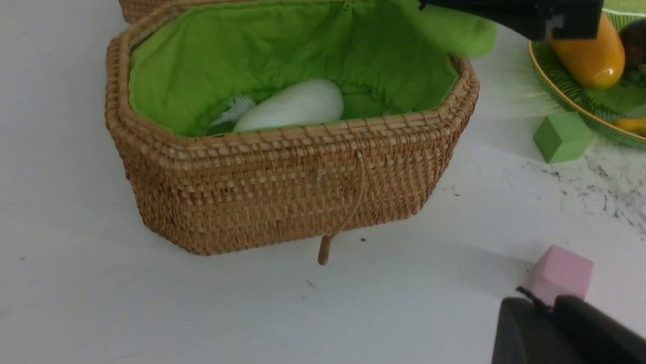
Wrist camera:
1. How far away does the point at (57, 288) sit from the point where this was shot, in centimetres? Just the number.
40.4
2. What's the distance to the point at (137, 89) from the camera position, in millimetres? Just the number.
403
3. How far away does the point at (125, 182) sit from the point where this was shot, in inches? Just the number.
18.5
